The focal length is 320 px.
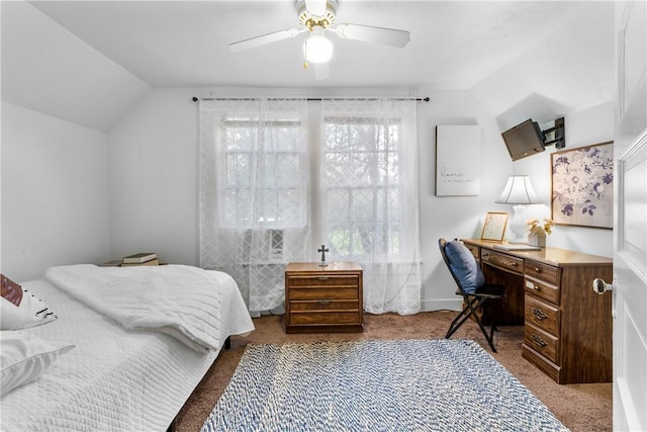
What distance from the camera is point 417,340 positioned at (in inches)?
108

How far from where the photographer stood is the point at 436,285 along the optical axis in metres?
3.52

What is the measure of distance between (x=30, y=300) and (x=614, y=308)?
247 centimetres

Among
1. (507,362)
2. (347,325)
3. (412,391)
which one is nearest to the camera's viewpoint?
(412,391)

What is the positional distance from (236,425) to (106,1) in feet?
8.47

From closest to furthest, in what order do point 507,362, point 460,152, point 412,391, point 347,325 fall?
point 412,391
point 507,362
point 347,325
point 460,152

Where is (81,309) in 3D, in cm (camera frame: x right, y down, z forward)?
(-135, 52, 176)

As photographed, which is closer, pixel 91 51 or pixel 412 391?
pixel 412 391

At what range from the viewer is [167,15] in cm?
208

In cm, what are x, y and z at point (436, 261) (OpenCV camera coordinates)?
(125, 50, 352)

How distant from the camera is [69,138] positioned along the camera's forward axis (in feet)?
9.49

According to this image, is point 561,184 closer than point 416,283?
Yes

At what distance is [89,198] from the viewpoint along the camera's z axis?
312cm

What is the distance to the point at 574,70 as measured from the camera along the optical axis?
7.74ft

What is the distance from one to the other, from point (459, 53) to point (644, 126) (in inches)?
92.3

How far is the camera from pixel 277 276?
3354 millimetres

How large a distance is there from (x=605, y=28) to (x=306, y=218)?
2659 millimetres

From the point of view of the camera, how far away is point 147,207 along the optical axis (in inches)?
133

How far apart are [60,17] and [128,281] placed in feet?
5.84

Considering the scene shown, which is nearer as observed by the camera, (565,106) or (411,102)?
(565,106)

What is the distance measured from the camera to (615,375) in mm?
991

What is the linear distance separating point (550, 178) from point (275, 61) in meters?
2.68

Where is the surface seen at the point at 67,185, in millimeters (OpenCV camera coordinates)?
(-2316, -274, 2863)
